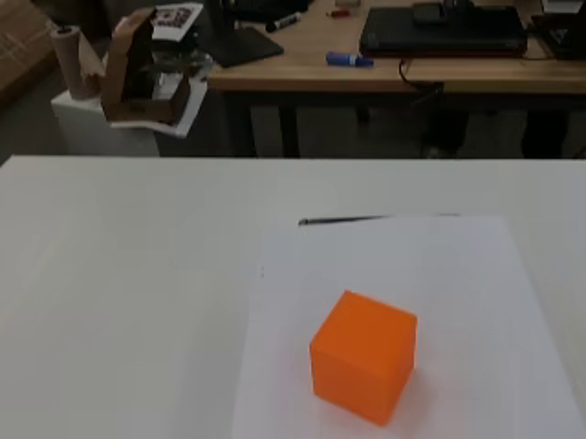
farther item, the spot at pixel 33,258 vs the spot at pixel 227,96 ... spot at pixel 227,96
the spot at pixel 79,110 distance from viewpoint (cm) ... 170.5
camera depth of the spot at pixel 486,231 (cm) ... 46.7
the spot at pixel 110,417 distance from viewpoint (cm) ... 48.2
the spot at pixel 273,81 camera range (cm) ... 127.6
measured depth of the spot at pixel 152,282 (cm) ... 60.6
